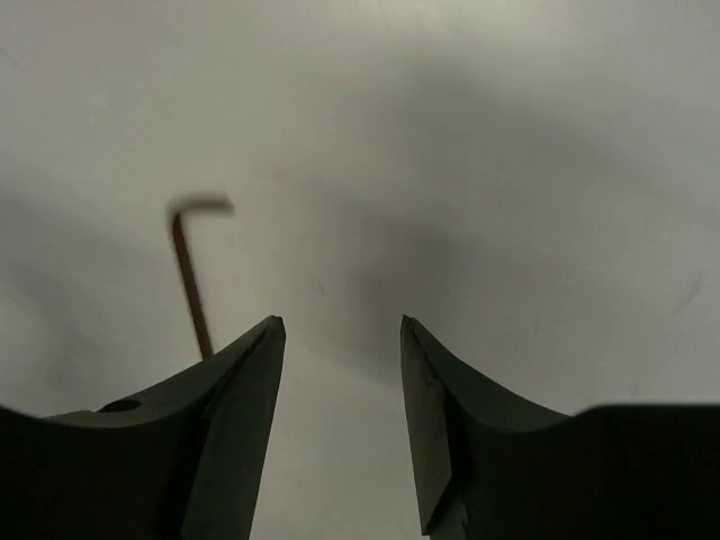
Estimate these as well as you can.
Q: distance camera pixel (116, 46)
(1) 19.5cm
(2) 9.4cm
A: 1
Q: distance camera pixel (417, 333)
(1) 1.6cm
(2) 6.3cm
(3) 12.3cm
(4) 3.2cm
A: 3
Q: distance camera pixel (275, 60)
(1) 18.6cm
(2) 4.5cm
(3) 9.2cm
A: 1
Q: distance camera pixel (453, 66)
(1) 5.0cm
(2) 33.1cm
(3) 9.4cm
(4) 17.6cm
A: 4
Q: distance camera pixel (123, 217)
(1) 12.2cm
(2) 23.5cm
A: 2
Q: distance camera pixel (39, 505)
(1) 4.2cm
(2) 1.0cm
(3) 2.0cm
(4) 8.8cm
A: 1
